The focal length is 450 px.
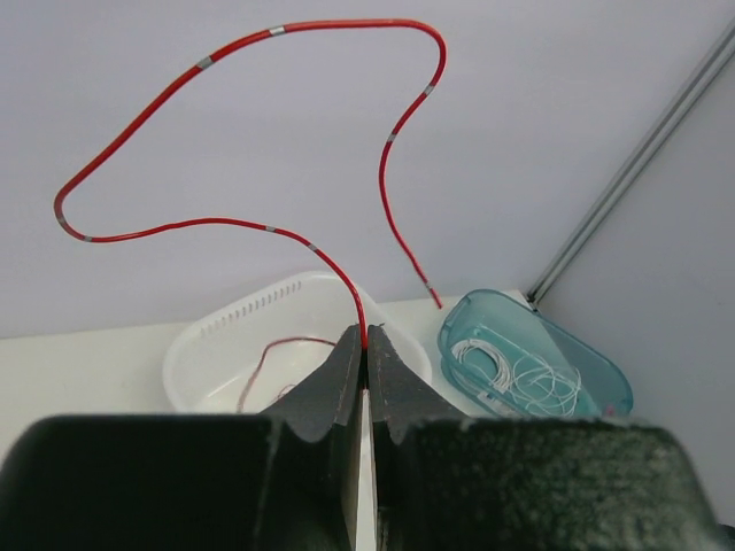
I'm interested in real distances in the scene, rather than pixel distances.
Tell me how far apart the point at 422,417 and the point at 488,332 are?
3.045 feet

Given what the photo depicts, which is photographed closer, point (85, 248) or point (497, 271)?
point (85, 248)

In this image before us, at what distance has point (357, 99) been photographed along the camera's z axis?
58.2cm

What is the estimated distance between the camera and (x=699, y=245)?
0.781m

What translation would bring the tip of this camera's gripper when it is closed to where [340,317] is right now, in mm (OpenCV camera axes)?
(-50, 44, 640)

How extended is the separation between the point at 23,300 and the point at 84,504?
0.790 m

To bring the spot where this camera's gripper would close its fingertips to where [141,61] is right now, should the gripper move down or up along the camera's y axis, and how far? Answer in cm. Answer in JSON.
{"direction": "up", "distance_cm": 24.9}

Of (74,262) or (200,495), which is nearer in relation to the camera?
(200,495)

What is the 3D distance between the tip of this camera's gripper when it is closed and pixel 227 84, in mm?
468

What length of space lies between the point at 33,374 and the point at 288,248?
0.427 m

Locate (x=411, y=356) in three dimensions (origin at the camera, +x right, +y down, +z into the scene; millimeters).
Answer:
(67, 119, 725)

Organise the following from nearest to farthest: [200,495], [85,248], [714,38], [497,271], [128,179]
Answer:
[200,495], [128,179], [85,248], [714,38], [497,271]

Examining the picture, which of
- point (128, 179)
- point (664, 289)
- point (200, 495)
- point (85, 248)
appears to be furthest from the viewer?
point (664, 289)

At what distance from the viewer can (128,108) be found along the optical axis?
49.9 centimetres

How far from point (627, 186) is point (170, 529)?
103.0 cm

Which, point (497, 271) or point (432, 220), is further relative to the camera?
point (497, 271)

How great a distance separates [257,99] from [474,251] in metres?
0.547

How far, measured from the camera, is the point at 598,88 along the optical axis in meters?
0.701

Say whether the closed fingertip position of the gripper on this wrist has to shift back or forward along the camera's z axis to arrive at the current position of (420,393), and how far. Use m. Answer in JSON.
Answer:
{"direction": "back", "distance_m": 0.061}

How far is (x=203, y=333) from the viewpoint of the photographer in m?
0.634

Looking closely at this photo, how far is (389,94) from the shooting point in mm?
593

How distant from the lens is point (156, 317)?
0.768 meters

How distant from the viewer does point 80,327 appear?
0.730 metres

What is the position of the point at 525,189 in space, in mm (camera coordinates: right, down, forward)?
(286, -171, 829)

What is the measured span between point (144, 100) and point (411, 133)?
13.71 inches

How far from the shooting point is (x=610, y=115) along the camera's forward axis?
75.3 centimetres

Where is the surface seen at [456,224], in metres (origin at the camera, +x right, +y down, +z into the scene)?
(0.161, -0.108, 0.840)
